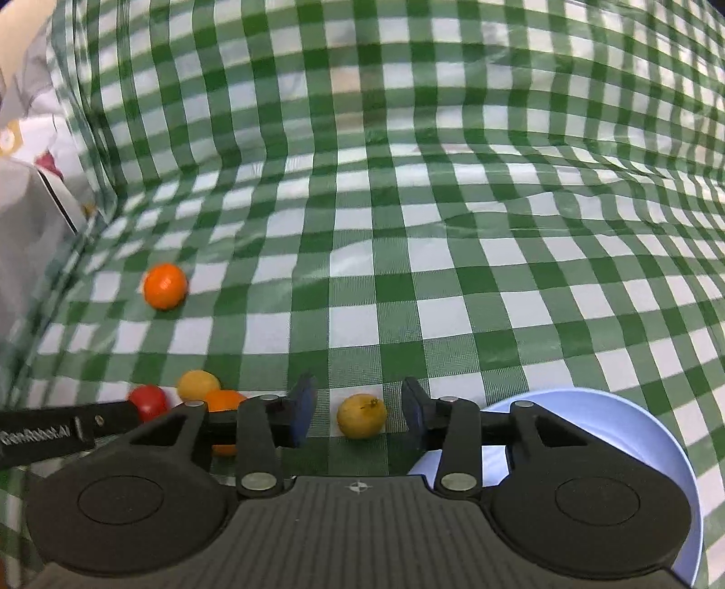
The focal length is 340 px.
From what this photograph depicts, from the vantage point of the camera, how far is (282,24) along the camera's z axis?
27.7 cm

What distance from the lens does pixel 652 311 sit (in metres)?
0.207

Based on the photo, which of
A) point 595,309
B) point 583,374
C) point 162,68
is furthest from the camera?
point 162,68

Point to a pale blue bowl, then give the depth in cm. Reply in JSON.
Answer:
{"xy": [635, 434], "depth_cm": 14.0}

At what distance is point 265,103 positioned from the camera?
34.4cm

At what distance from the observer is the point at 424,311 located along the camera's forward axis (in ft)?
0.757

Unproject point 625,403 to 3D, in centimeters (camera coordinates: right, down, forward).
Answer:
(15.3, 5.8, 14.5)

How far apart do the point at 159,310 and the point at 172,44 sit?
0.323m

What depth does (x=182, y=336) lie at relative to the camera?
0.771 ft

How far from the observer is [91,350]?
0.223 metres

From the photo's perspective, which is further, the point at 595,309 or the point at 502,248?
the point at 502,248

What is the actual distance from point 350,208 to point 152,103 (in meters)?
0.304

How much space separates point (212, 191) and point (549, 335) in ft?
1.234

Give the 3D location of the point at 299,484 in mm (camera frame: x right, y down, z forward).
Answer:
(-12, 34, 57)

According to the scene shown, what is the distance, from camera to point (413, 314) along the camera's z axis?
0.229m

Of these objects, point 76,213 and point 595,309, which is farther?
point 76,213

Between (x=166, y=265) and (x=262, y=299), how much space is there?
9.1cm

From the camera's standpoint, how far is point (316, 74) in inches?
12.87
